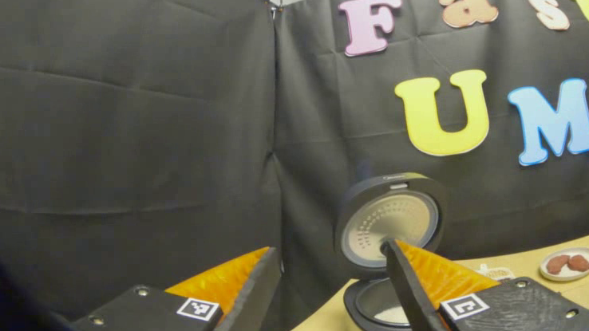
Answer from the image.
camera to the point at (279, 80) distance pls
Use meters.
1.097

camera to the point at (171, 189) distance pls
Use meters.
0.717

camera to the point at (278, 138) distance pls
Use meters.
1.079

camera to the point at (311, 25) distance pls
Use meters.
1.047

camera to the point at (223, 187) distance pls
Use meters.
0.868

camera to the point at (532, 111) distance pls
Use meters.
0.581

